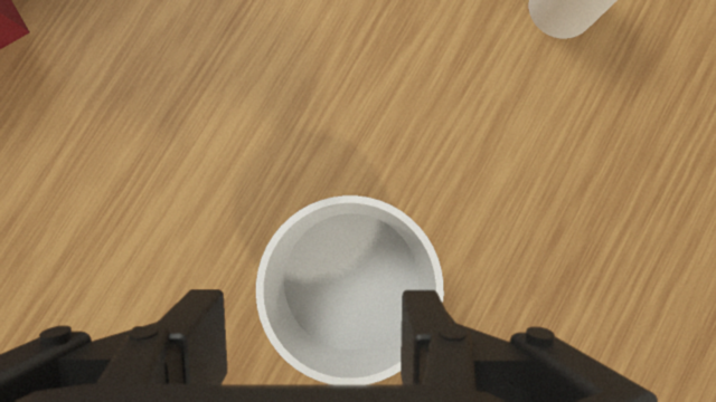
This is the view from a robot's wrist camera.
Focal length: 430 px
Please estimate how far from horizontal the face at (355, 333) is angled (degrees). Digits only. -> 0
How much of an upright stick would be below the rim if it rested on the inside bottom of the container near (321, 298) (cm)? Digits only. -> 3.8
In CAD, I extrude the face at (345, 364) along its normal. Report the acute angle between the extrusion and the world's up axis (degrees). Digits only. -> 89
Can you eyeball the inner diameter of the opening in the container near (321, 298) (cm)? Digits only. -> 6.1
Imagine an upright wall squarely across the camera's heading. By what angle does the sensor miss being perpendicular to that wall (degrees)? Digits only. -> 6
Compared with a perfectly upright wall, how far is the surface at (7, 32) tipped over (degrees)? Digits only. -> 0
